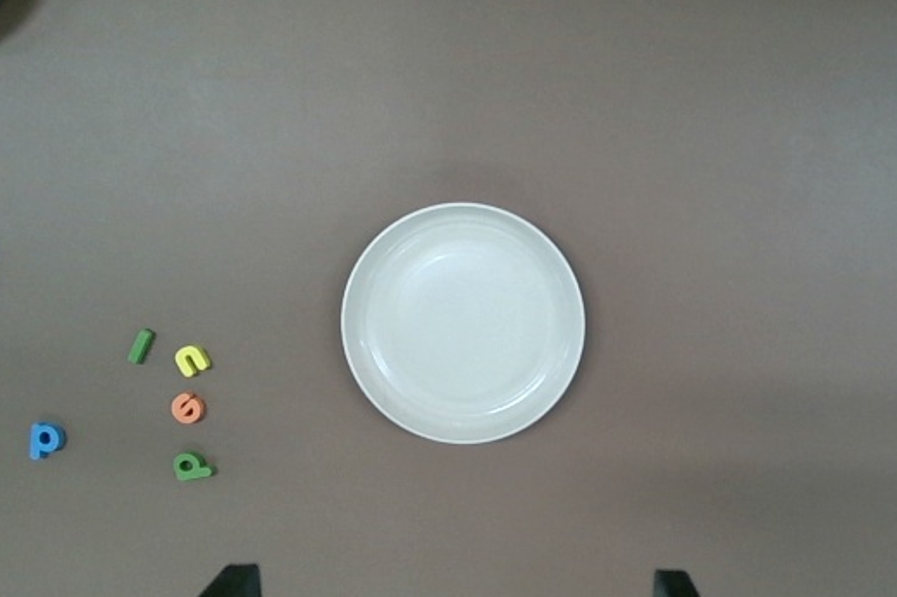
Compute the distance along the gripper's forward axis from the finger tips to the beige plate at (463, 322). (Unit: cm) Looks like 40.4 cm.
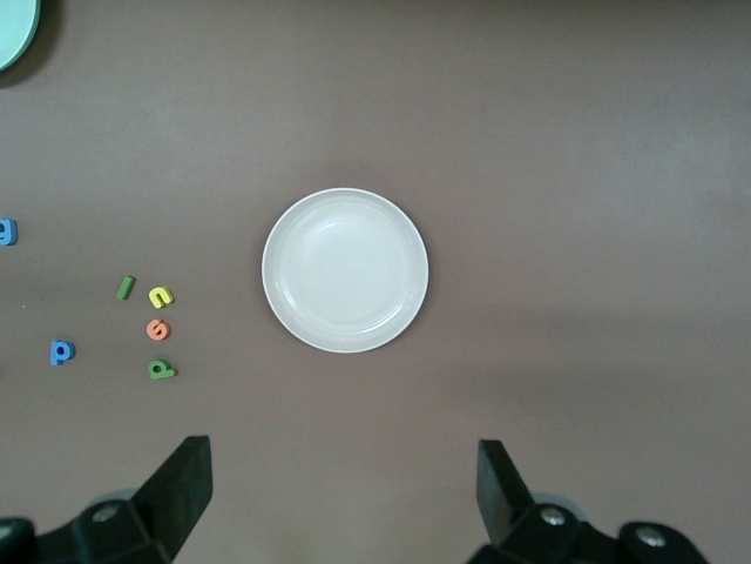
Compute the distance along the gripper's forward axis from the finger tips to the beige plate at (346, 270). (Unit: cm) Looks like 40.3 cm.
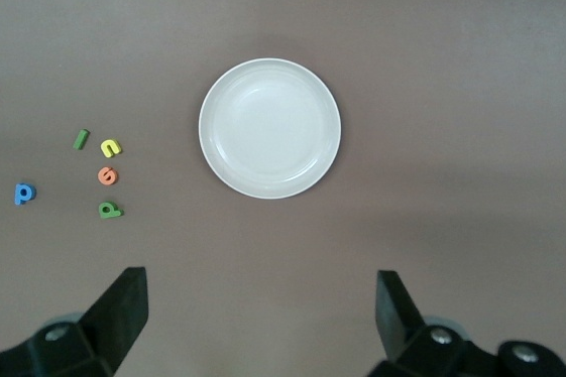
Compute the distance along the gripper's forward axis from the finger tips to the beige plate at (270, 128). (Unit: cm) Looks like 40.5 cm.
